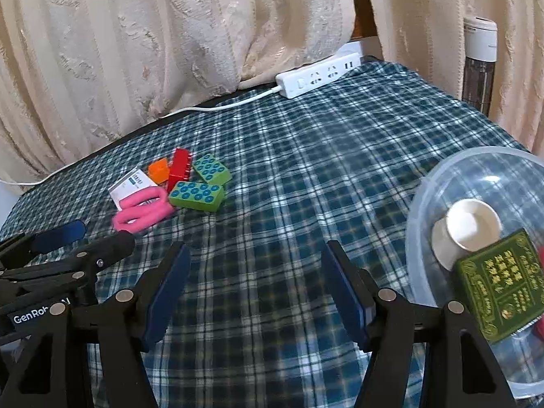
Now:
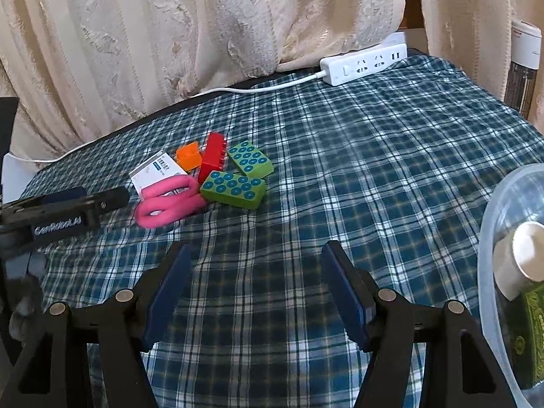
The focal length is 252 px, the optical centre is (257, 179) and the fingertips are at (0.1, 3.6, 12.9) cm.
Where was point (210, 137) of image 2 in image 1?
[177, 153]
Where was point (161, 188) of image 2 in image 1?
[136, 198]
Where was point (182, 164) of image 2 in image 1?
[154, 178]
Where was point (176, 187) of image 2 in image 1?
[149, 198]
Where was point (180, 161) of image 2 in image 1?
[152, 175]
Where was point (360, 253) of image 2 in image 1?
[304, 241]
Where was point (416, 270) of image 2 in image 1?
[355, 252]
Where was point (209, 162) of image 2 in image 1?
[176, 174]
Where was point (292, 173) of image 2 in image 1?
[247, 179]
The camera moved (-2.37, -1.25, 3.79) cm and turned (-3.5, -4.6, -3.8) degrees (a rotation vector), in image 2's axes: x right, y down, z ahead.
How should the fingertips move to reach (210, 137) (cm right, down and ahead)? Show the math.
Match in image 1: (177, 153)
Lens distortion: small
With the camera's turn undone = (177, 153) rotated by (3.5, 4.6, 3.8) degrees = (201, 134)
Disparity in x = 201 - 210 = -9 px, too small to triangulate
Depth by eye ~ 29.8 cm
Right of the camera = (x - centre x) * depth / focal length = (210 - 257) * 29.8 / 252 = -5.6 cm
Down from the camera = (y - centre y) * depth / focal length = (137 - 179) * 29.8 / 252 = -5.0 cm
From the fingertips = (right, down, depth) - fingertips = (-5.6, -5.0, 29.8) - (0.1, 3.6, 12.9) = (-5.7, -8.6, 16.9) cm
Between the fingers? no
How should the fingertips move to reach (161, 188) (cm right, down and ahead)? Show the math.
Match in image 1: (136, 198)
Lens distortion: too large to triangulate
Depth by eye ~ 25.9 cm
Right of the camera ~ -10.4 cm
Down from the camera ~ 1.0 cm
From the fingertips = (right, down, depth) - fingertips = (-10.4, 1.0, 25.9) - (0.1, 3.6, 12.9) = (-10.5, -2.6, 13.0) cm
Between the fingers? no
